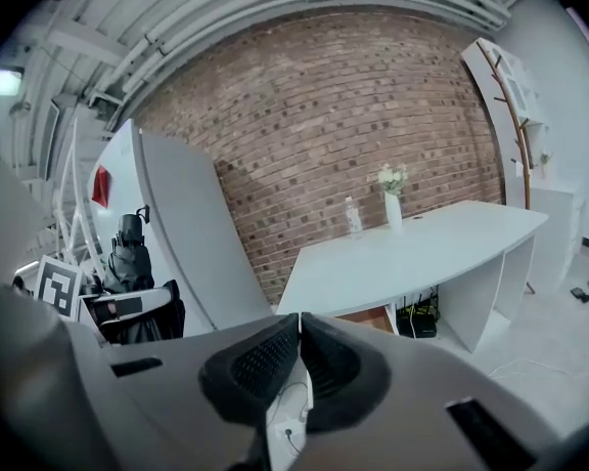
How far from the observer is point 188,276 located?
0.479m

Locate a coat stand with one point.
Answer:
[512, 106]

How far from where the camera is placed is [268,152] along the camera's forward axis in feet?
2.731

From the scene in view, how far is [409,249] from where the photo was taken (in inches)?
19.03

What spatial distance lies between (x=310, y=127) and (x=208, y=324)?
1054mm

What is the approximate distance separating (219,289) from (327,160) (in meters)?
0.848

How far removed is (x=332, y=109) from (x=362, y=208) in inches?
23.82

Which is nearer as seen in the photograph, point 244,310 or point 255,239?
point 244,310

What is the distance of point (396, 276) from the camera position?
1.245ft

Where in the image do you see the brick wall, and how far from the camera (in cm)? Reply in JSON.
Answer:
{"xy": [312, 106], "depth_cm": 73.2}

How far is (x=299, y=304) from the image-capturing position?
1.402 feet

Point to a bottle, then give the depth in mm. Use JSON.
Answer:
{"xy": [354, 215], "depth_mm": 729}

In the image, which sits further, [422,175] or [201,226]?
[422,175]

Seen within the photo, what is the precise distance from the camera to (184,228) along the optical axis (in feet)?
1.718

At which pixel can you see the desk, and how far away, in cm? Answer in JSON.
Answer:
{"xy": [425, 244], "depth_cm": 46.5}

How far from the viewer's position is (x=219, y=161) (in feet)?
2.885

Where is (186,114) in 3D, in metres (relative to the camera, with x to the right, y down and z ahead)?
(-0.779, -0.859, 0.813)

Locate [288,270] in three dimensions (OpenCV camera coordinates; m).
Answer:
(-0.038, 0.233, 1.005)

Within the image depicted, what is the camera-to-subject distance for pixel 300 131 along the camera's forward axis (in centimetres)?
78.0

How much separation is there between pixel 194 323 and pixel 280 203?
0.720 metres

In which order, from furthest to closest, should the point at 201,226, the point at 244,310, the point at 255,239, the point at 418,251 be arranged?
the point at 255,239 > the point at 244,310 > the point at 201,226 > the point at 418,251

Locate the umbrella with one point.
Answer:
(129, 261)
